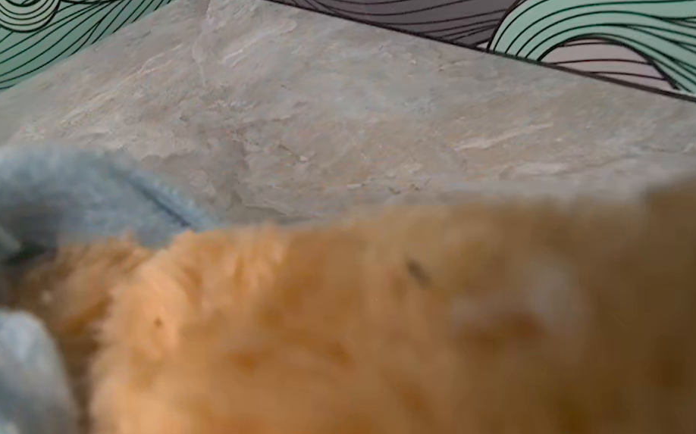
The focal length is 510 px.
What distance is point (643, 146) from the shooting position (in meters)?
0.422

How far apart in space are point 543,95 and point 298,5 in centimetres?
35.9

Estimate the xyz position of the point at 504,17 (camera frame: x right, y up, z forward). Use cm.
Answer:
(14.2, 17.9, 55.7)

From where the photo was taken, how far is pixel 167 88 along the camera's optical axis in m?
0.531

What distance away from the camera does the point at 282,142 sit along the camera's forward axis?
0.449 meters

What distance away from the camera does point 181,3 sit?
2.294 feet

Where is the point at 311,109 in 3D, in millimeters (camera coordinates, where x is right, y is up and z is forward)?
(-37, 92, 484)

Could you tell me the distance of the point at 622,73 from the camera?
51.9cm

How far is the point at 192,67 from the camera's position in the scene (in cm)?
56.0

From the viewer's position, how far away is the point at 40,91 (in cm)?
54.8

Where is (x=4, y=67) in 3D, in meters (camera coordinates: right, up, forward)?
(-0.436, 0.181, 0.588)

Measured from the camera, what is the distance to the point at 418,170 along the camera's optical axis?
0.415m

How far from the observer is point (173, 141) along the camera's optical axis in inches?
18.03

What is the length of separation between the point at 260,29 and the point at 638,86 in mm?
376

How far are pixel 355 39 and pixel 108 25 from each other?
368 millimetres
